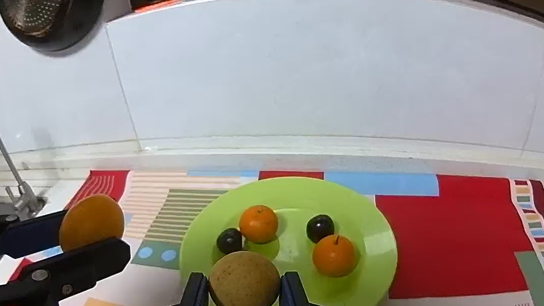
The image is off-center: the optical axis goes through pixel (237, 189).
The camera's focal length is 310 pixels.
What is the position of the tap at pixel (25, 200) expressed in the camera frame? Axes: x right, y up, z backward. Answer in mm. (-385, -4, -448)
